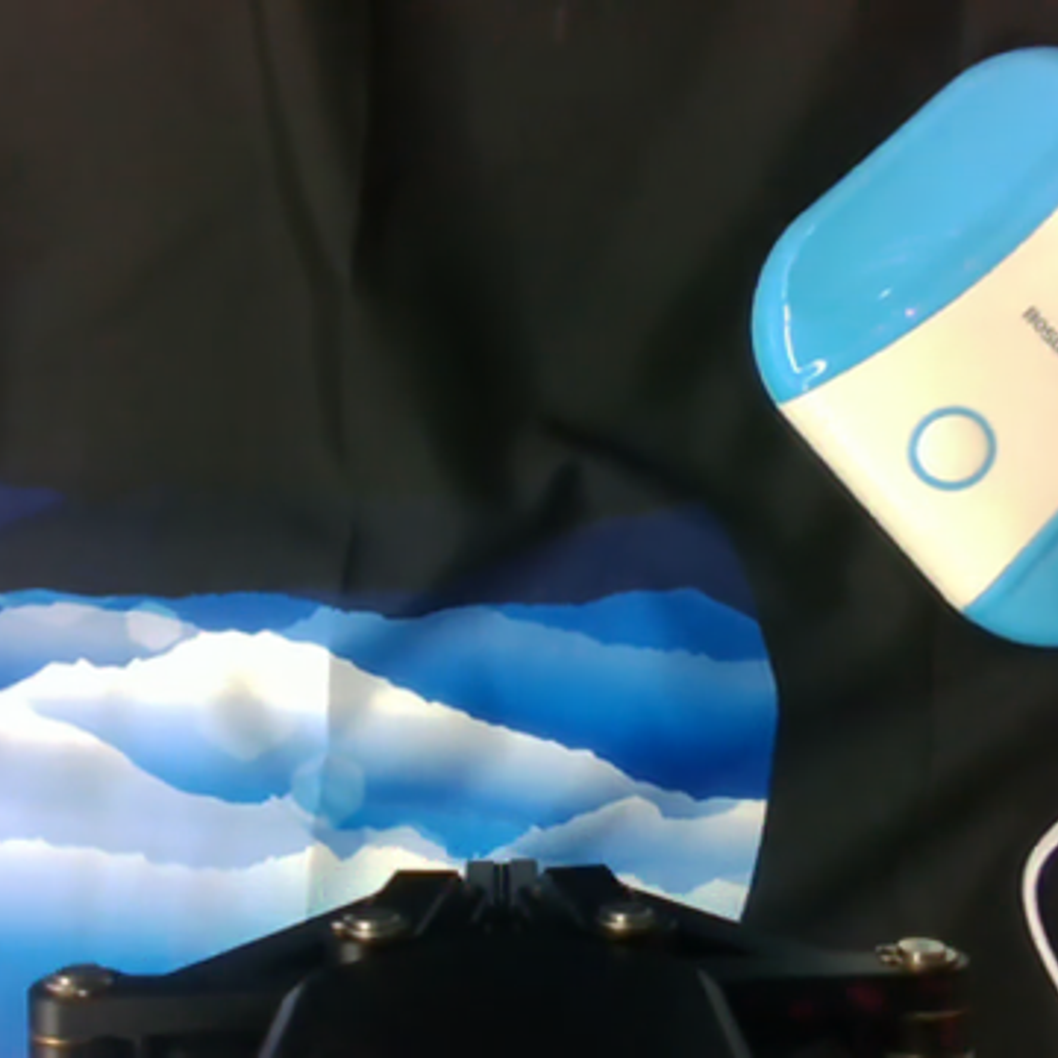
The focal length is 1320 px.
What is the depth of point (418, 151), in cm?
44.1
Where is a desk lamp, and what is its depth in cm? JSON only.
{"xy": [1047, 336], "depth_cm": 41.8}
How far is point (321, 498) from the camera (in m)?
0.441
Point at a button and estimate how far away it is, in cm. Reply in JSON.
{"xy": [950, 451], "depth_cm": 42.2}
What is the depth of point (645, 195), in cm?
44.7
